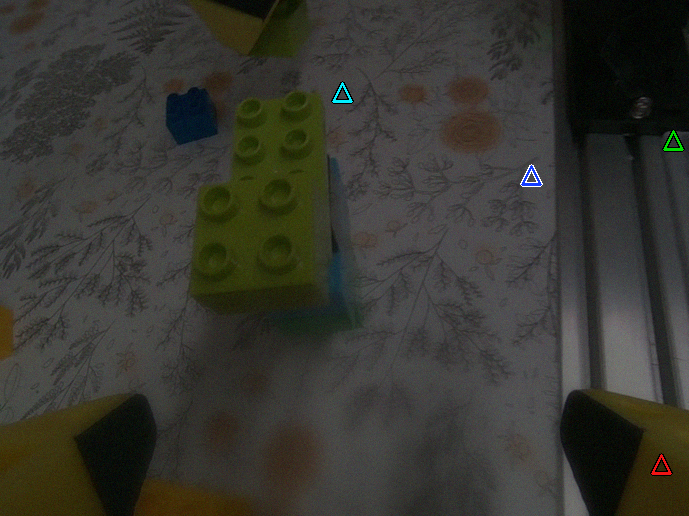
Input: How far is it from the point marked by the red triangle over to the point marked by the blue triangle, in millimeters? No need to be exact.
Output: ~214 mm
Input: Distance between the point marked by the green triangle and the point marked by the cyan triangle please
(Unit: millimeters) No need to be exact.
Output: ~216 mm
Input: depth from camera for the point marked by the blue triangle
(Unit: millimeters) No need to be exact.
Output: ~252 mm
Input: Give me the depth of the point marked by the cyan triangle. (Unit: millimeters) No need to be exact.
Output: ~316 mm
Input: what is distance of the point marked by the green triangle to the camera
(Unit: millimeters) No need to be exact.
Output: ~247 mm
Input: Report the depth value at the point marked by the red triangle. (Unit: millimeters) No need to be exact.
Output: ~65 mm
